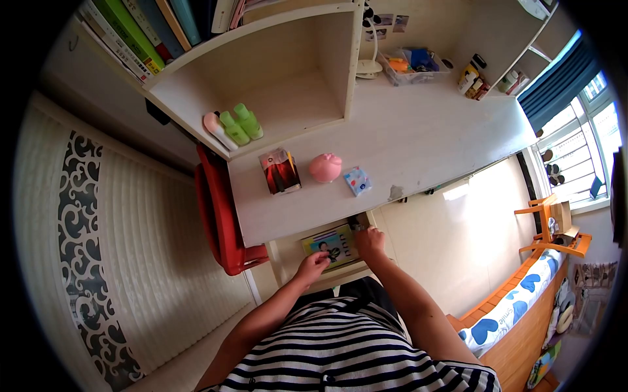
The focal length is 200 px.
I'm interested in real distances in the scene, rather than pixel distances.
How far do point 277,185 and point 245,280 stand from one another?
0.935 m

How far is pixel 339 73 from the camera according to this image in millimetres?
551

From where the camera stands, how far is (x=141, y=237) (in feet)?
1.552

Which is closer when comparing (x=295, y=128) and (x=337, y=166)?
(x=337, y=166)

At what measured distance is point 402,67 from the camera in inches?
21.79

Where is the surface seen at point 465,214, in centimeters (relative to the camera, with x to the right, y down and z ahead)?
(112.3, 12.9, 126.2)

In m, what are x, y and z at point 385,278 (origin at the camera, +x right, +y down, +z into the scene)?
(0.153, 0.189, 0.427)

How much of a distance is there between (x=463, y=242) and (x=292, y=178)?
1.418m

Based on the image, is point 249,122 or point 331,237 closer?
point 249,122

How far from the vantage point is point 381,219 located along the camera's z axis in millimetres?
1346

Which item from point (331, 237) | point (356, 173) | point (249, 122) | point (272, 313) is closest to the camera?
point (272, 313)

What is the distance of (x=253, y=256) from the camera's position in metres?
0.702

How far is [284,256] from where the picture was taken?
0.690 meters

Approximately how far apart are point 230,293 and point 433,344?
101.5cm

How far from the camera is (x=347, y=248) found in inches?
26.54

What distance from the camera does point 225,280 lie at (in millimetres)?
925

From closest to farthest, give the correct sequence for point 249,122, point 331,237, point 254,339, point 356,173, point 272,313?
point 254,339, point 272,313, point 249,122, point 356,173, point 331,237

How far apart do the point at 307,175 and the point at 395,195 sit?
0.856 ft

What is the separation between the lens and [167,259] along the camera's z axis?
0.570 m

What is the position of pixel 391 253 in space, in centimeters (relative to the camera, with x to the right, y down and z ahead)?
(50.8, 39.8, 132.9)

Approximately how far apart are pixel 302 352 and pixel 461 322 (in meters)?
1.357

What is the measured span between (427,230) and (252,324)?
1306 millimetres
